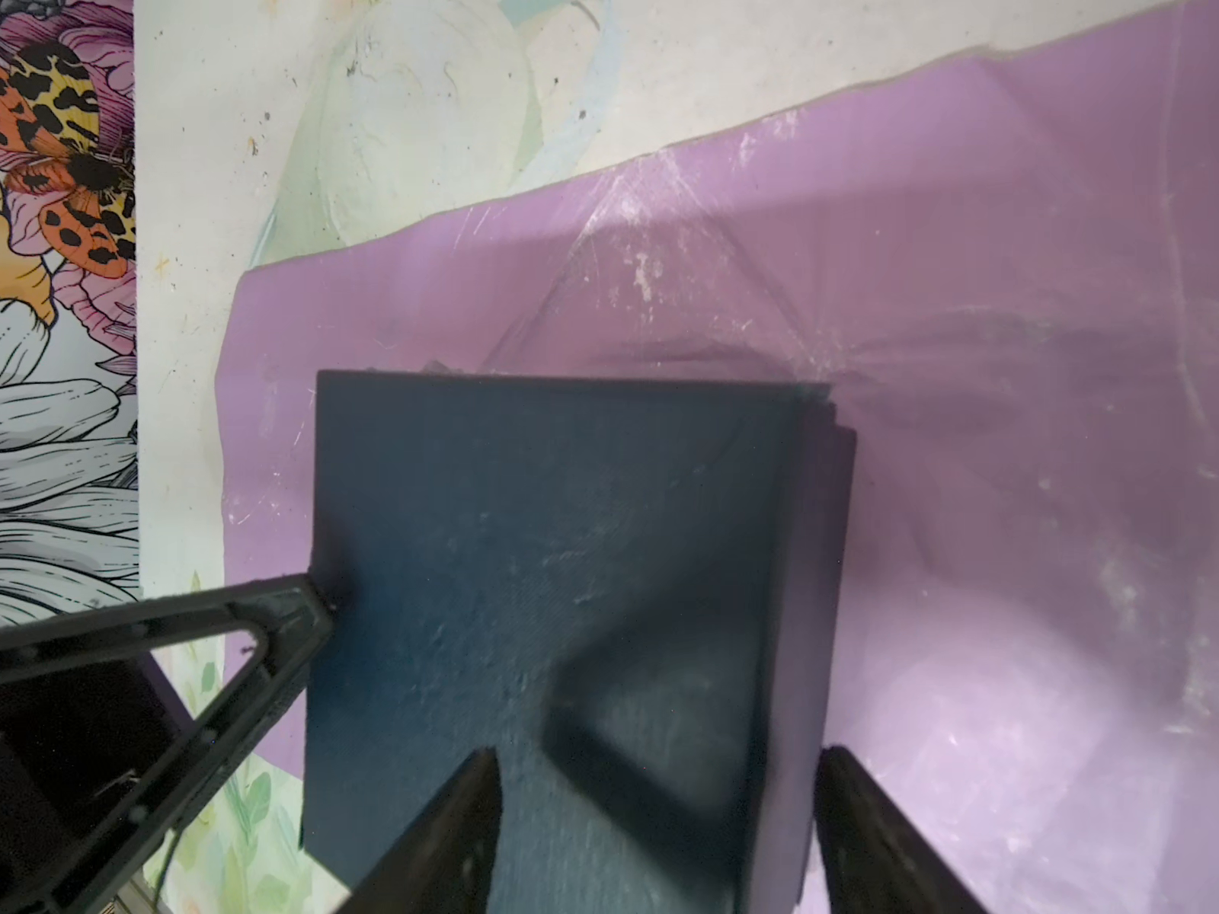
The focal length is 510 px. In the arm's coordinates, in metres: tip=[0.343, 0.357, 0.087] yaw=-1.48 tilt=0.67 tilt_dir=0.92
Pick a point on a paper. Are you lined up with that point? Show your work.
Paper: pixel (1127, 474)
Spot straight below the gripper: (652, 777)
Offset right in the image ≈ 0.082 m
Offset up in the image ≈ 0.052 m
Image right, in the arm's axes = (cos(yaw), sin(yaw)) = (cos(-1.48), sin(-1.48)) = (0.091, -0.996)
Image up, in the arm's axes = (-sin(yaw), cos(yaw)) = (0.996, 0.091)
Move = offset right · image right + offset up · image up = 0.082 · (0.091, -0.996) + 0.052 · (0.996, 0.091) = (0.059, -0.077) m
Target = tip + move = (0.343, 0.357) + (0.059, -0.077) = (0.402, 0.280) m
Distance to move = √(0.059² + (-0.077)²) = 0.097 m
Lined up (within 0.02 m)? 0.097 ≥ 0.02, so no
